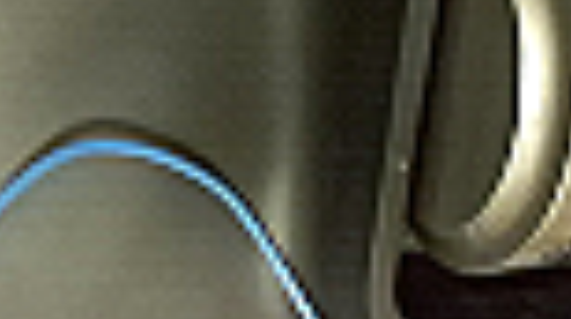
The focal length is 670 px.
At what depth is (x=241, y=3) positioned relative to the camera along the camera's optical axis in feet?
0.741

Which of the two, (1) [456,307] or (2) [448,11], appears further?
(1) [456,307]

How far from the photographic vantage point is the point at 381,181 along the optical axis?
8.71 inches

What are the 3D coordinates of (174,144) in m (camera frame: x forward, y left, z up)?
(0.230, 0.036, 0.005)

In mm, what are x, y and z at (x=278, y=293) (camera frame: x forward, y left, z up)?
(253, 2, -50)

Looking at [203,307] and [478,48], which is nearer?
[478,48]

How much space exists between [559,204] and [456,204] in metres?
0.037

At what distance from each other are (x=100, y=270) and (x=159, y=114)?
0.056 metres

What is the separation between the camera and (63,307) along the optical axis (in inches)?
9.12

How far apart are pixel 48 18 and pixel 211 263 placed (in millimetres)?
97

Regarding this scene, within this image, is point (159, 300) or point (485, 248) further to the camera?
point (159, 300)

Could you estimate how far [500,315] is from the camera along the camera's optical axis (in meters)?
0.272

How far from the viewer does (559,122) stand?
17.4 cm

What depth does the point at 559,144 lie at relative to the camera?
176 mm

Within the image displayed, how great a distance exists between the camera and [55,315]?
0.759ft

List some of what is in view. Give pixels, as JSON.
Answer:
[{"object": "blue cable", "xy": [233, 204]}]

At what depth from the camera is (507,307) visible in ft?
0.912

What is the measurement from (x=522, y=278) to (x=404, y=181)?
0.113 m
